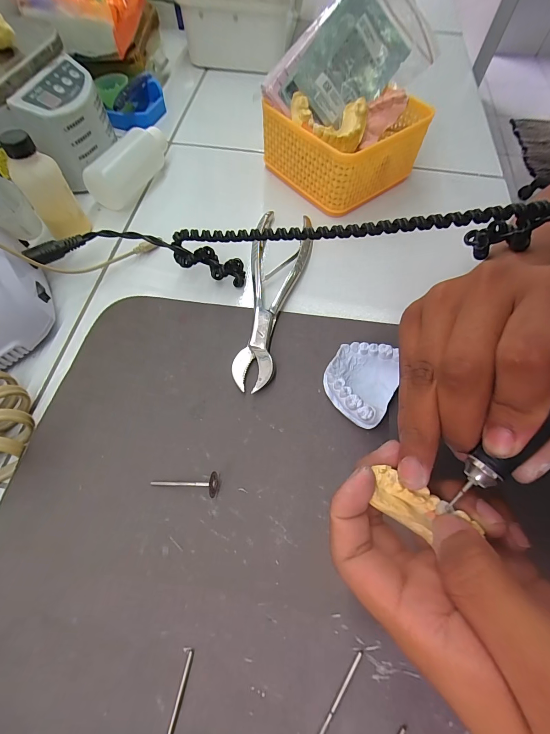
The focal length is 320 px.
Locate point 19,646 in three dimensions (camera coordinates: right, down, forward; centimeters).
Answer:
(-13.7, 15.0, 17.3)

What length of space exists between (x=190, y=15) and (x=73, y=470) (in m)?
0.574

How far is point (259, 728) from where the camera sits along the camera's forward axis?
6.33 inches

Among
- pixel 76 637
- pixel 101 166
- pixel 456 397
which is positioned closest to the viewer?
pixel 456 397

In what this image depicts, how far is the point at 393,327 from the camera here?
0.275 meters

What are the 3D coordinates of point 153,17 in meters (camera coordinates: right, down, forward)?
(-0.179, -0.513, 0.474)

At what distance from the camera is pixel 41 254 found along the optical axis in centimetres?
26.6

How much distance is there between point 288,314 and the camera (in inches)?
10.94

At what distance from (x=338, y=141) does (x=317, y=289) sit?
0.135 metres

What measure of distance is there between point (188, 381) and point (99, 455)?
77 millimetres

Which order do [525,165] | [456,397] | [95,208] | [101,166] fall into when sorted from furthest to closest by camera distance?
[525,165]
[95,208]
[101,166]
[456,397]

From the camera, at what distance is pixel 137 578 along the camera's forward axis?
0.185 meters

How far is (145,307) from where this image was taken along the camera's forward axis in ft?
0.912

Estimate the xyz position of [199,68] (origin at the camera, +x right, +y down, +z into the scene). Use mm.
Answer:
(-111, -441, 476)

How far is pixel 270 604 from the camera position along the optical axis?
18.0cm

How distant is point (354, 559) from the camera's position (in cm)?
13.5

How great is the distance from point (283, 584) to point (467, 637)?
0.105 m

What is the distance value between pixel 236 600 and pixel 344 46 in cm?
46.3

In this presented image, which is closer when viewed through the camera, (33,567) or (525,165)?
(33,567)

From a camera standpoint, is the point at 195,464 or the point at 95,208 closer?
the point at 195,464

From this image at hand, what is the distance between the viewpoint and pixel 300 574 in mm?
189

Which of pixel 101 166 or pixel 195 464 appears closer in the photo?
pixel 195 464

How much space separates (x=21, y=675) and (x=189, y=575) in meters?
0.094
